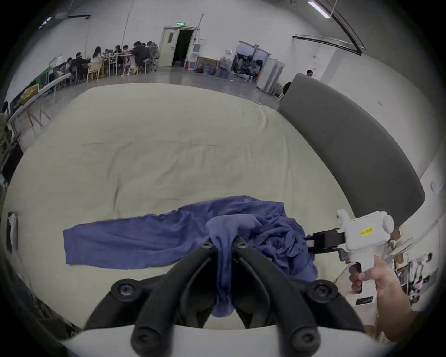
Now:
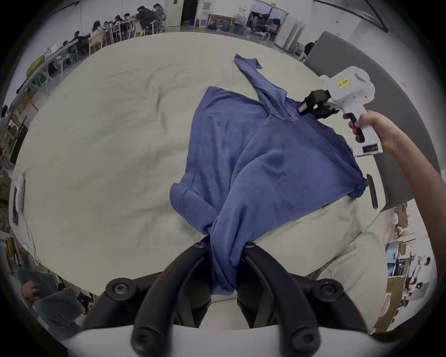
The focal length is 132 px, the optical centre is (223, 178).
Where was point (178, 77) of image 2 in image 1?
[136, 162]
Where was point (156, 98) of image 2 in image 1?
[114, 191]
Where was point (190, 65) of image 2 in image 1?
[150, 144]
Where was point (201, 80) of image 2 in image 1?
[154, 167]
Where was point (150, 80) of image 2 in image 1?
[113, 163]
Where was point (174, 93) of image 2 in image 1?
[129, 186]
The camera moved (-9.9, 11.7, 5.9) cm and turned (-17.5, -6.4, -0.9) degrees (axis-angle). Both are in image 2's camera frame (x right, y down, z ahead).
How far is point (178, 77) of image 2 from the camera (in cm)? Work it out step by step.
Match in image 1: (136, 162)
Lens distortion: too large to triangulate
Depth ~ 27.4 cm
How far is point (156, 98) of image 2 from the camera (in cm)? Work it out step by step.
Match in image 1: (114, 191)
Lens distortion: too large to triangulate
Depth ~ 23.0 cm
